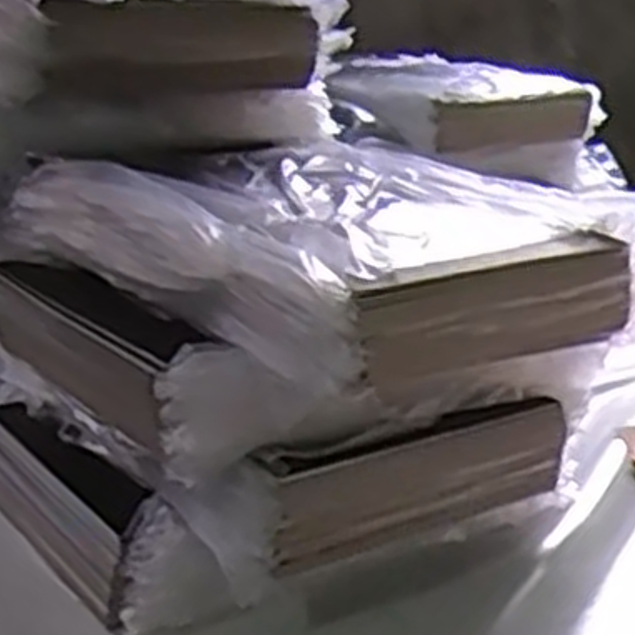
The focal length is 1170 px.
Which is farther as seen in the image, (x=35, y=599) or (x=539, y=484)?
(x=539, y=484)

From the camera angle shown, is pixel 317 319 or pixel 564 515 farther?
pixel 564 515

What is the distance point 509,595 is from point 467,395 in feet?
0.537

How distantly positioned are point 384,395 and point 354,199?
0.181 m

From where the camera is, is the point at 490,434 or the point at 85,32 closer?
the point at 490,434

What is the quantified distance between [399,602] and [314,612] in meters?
0.070

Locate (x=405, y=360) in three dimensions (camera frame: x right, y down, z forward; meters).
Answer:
(0.053, 0.026, 0.703)

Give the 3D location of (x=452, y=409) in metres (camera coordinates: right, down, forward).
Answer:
(0.090, 0.061, 0.780)

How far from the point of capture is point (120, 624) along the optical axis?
751 millimetres

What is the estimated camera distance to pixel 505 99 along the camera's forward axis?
4.647 ft

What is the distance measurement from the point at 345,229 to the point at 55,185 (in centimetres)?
24.6

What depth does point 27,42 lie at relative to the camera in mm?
864

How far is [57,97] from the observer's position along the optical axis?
0.896 meters

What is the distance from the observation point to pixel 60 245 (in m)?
0.886

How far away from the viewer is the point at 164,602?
2.476ft

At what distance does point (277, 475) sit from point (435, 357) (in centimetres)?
12.1

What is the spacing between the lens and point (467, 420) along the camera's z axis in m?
0.797

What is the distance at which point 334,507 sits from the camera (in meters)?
0.744

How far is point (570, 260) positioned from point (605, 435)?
36.0 cm

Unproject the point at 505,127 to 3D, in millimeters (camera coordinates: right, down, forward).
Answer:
(230, -232, 1422)

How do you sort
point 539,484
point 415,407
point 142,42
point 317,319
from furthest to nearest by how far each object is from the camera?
point 142,42
point 539,484
point 415,407
point 317,319

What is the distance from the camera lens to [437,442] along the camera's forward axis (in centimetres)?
78.5

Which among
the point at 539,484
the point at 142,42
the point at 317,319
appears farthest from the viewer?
the point at 142,42
